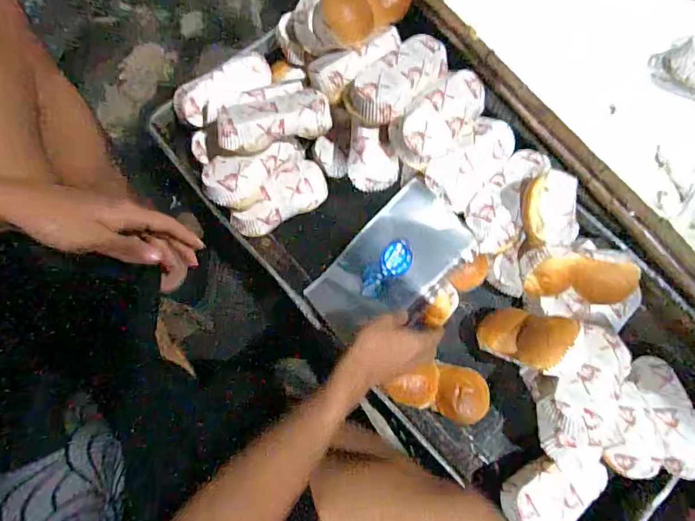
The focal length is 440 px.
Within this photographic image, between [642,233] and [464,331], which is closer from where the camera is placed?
[642,233]

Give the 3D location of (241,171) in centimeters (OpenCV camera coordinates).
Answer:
(-13.4, -11.4, 56.0)

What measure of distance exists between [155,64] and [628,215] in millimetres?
924

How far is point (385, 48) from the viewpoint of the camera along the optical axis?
1.823 feet

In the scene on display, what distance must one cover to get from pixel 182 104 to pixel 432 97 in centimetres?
33.9

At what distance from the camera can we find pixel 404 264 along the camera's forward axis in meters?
0.560

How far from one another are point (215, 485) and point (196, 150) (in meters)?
0.439

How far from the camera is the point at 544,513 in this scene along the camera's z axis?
0.485 meters

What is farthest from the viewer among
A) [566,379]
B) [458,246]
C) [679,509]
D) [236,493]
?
[679,509]

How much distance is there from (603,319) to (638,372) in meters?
0.081

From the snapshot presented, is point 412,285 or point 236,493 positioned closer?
point 236,493

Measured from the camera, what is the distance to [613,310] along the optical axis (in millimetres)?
567

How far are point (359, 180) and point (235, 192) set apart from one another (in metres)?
0.158

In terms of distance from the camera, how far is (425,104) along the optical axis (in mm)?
523

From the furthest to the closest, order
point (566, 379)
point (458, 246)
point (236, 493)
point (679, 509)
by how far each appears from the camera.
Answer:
point (679, 509) > point (458, 246) > point (566, 379) > point (236, 493)

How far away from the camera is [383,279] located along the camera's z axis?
58.0 centimetres

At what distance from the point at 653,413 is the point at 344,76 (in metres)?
0.566

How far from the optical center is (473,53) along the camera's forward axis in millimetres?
578

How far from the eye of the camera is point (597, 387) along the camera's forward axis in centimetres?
48.0

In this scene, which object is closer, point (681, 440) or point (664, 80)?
point (681, 440)

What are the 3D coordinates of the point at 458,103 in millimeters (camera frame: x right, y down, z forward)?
(138, -196, 539)

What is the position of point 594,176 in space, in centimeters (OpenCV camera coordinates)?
(30.6, -10.5, 53.5)

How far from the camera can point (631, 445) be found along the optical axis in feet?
1.630
